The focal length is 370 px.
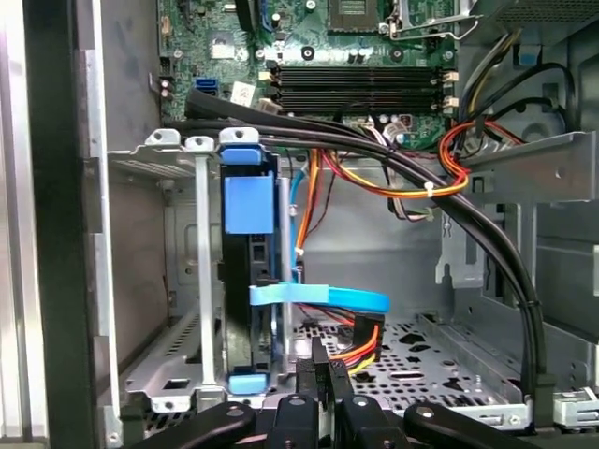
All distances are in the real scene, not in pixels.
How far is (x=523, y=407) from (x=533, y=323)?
48 mm

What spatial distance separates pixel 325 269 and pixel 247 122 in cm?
15.3

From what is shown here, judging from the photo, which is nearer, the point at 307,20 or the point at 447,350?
the point at 447,350

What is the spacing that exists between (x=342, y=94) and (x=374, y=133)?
0.166 feet

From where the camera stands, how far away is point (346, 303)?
163mm

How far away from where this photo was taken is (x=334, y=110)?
300 millimetres

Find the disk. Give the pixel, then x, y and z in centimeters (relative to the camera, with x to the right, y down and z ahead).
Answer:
(247, 201), at (-2.4, -1.2, 16.8)

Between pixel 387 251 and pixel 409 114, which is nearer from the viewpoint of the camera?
pixel 409 114

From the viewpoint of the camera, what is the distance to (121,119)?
226mm

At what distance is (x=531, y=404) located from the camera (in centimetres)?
17.2

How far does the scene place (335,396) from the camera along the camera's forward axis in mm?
121

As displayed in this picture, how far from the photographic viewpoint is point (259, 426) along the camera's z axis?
0.106 metres

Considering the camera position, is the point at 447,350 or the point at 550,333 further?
the point at 447,350

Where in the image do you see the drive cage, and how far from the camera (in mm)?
(178, 159), 200 mm

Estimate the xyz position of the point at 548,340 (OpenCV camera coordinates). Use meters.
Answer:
(0.142, 0.063, 0.208)

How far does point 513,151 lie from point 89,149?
0.235 m

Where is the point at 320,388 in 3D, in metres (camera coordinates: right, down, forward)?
(0.008, 0.064, 0.147)

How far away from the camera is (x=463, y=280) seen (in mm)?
278

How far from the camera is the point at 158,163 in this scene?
0.665 ft
